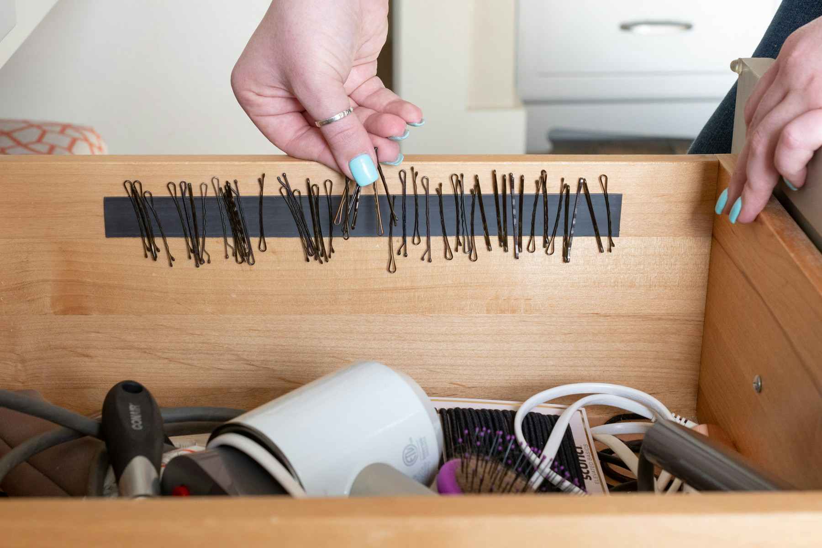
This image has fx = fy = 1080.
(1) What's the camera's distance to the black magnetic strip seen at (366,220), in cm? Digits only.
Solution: 62.5
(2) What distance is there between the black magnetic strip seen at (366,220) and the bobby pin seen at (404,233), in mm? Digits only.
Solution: 24
